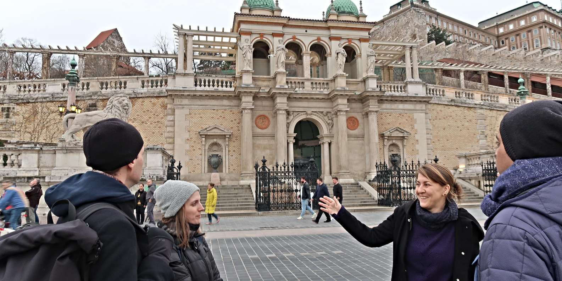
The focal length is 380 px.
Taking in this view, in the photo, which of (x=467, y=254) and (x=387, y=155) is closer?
(x=467, y=254)

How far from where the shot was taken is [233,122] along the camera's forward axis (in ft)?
81.7

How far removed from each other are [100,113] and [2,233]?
1042 cm

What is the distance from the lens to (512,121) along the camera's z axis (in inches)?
70.9

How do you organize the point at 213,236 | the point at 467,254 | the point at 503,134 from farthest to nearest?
the point at 213,236 > the point at 467,254 > the point at 503,134

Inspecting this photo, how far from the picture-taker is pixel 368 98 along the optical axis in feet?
84.3

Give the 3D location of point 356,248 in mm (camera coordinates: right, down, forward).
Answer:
(1741, 2481, 8875)

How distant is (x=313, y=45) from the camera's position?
28.7 meters

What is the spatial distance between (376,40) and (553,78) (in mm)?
27530

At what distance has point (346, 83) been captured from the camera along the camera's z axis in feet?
88.0

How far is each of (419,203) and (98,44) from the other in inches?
2099

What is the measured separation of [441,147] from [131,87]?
22.0 meters

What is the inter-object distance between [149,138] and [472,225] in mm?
23233

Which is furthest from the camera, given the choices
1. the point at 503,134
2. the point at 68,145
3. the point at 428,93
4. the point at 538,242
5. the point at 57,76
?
the point at 57,76

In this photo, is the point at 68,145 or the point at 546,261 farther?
the point at 68,145

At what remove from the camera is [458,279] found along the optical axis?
9.28 ft

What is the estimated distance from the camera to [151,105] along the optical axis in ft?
79.8

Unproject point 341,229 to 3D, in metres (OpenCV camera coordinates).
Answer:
(1.87, 2.72, 11.77)

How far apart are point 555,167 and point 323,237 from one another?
29.8 ft

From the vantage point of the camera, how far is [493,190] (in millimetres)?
1831

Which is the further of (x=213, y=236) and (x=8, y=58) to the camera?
(x=8, y=58)

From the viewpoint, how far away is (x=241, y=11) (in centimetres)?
2588

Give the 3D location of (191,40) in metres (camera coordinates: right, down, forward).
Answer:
(-5.83, -6.48, 25.00)
